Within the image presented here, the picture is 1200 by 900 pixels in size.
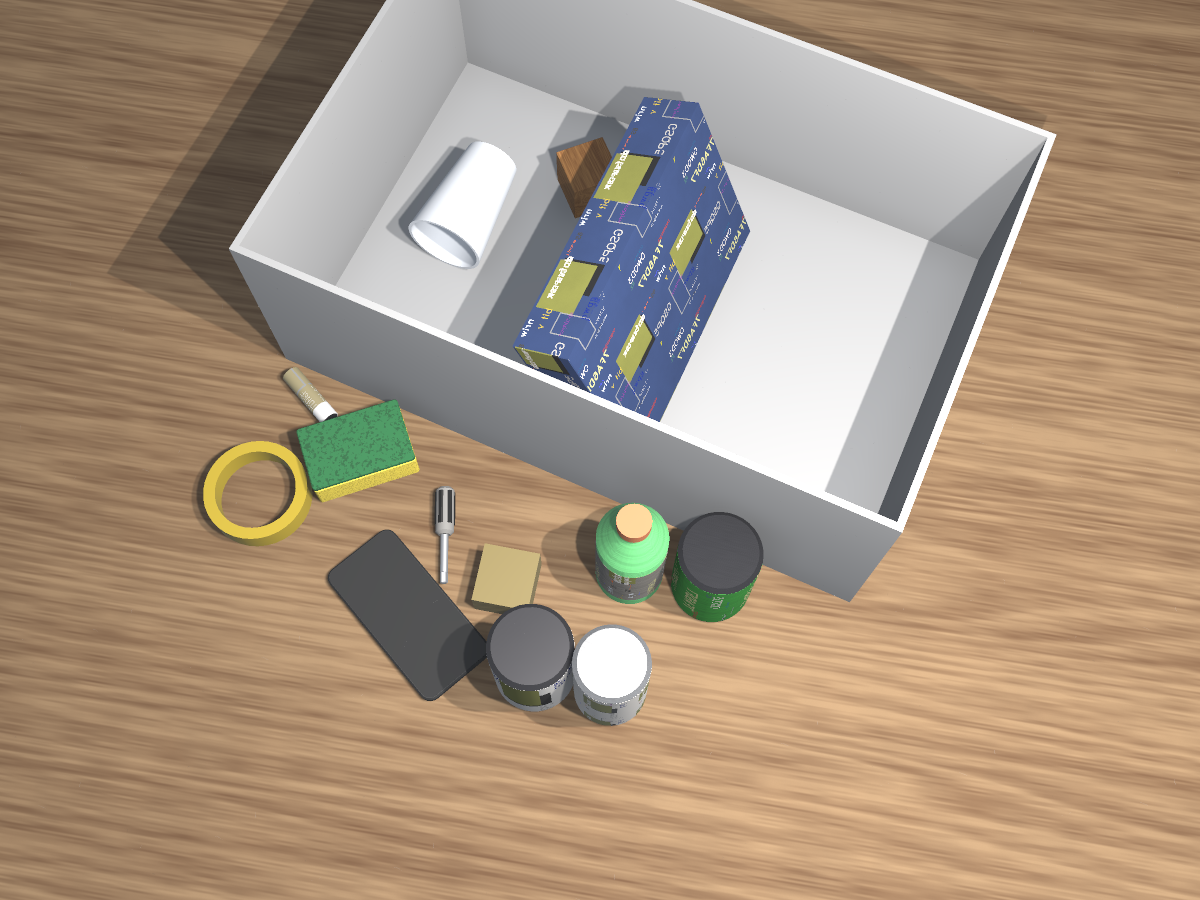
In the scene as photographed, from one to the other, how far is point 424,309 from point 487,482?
7.75 inches

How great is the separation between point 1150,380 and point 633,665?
2.032ft

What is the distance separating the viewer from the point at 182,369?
1.29 metres

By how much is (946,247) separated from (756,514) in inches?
16.44

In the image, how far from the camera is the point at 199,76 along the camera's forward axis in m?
1.42

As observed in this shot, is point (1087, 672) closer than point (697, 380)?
Yes

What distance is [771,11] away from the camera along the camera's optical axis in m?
1.45

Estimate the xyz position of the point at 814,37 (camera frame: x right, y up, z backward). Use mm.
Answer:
(238, 457, -1441)

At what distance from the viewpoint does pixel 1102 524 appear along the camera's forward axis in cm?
124.1

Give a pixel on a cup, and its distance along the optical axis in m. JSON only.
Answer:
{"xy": [465, 206], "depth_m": 1.274}

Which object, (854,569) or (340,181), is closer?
(854,569)

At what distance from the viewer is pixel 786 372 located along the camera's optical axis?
1.29 metres

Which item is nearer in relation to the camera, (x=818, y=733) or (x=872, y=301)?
(x=818, y=733)

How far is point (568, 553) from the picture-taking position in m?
1.23

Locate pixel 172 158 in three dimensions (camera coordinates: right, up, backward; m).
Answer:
(-0.454, 0.310, -1.381)

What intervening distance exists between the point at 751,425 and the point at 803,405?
0.06 m

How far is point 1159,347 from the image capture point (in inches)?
51.49

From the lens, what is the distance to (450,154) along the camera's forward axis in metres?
1.38
